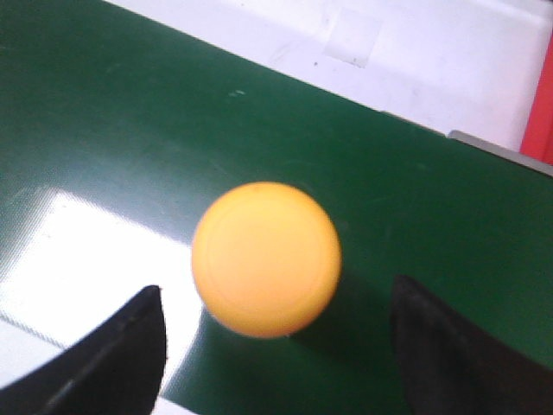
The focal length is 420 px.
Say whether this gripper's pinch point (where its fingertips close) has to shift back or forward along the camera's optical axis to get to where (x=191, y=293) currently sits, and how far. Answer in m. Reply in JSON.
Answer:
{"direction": "forward", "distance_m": 0.060}

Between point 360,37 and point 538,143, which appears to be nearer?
point 538,143

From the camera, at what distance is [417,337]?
95mm

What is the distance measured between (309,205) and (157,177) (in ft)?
0.322

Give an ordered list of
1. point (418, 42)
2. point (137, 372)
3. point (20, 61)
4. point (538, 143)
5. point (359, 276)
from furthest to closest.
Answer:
point (418, 42), point (538, 143), point (20, 61), point (359, 276), point (137, 372)

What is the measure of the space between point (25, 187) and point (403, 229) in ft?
0.544

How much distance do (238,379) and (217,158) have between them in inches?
3.66

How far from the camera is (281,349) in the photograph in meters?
0.171

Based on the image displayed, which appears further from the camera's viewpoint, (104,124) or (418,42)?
(418,42)

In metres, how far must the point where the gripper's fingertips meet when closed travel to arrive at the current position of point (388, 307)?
0.075

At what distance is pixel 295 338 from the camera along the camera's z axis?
6.79 inches

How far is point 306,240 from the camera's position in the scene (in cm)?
10.9

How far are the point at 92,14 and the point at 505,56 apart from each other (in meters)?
0.259

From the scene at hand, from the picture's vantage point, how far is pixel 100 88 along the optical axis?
200 millimetres

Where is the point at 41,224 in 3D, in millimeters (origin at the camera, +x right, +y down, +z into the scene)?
(-99, 11, 183)

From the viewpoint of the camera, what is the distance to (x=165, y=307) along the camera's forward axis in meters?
0.175

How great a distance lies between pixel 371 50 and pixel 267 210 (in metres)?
0.218

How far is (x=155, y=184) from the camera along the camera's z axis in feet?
0.619

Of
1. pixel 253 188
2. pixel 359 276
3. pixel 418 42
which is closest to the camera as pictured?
pixel 253 188

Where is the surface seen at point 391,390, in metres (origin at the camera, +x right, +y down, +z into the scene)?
(0.046, 0.075, 0.168)

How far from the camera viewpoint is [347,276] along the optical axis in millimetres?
179

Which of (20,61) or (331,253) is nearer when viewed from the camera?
(331,253)

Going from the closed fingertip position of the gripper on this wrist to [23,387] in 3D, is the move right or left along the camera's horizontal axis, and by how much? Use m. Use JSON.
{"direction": "left", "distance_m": 0.043}

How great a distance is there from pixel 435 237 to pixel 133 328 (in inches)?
5.38

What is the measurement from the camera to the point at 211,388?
167mm

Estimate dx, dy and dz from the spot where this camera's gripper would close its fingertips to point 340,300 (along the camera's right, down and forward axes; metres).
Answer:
(0.025, 0.011, 0.060)

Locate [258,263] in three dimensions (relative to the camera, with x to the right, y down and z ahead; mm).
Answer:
(-4, 17, 107)
